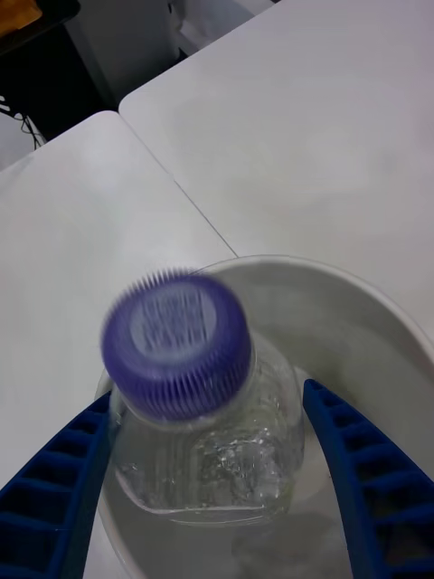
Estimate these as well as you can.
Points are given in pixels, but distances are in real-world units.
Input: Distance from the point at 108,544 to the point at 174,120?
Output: 61.7 cm
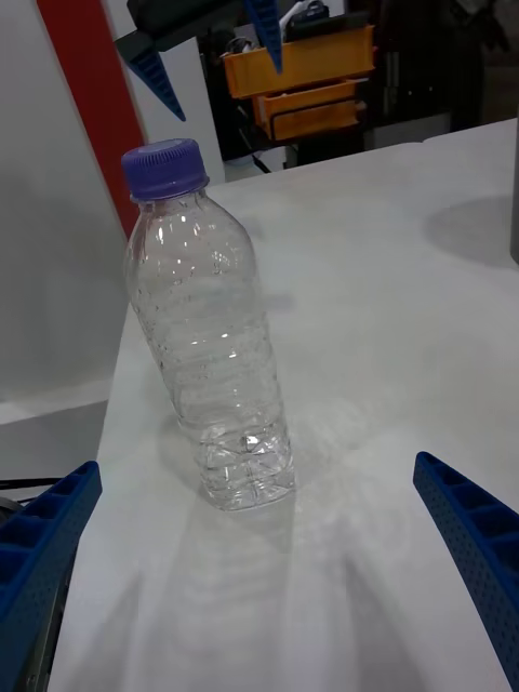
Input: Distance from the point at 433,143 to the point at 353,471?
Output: 84.5 cm
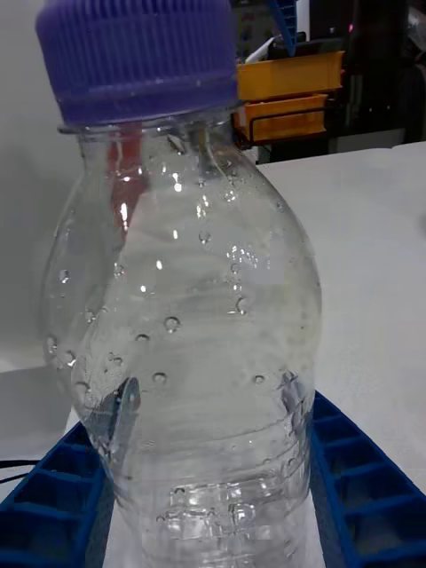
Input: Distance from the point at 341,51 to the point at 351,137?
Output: 27.8 cm
